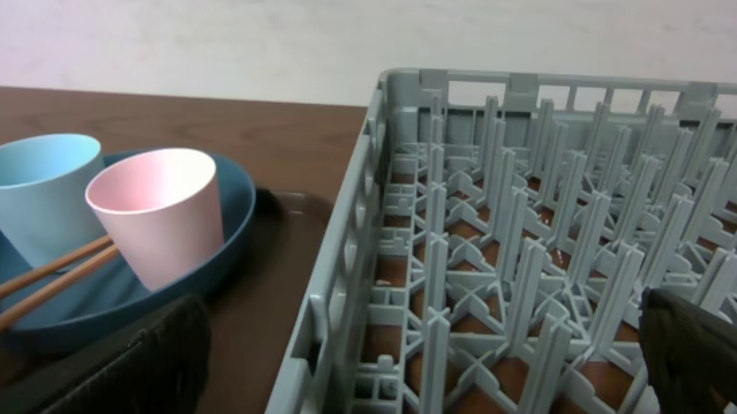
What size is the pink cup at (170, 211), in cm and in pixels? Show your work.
Actual size ≈ 8.9 cm
Opposite edges: (133, 155), (203, 261)
Size in the image = √((203 - 133)² + (261 - 155)²) = 127 px
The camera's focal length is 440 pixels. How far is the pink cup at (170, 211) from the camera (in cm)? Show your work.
Depth = focal length × actual size / size in the image = 440 × 8.9 / 127 = 30.8 cm
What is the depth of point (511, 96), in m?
0.447
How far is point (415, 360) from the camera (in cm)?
26.9
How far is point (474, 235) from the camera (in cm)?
38.1
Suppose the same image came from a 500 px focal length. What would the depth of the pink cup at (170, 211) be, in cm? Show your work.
Depth = focal length × actual size / size in the image = 500 × 8.9 / 127 = 35.0 cm
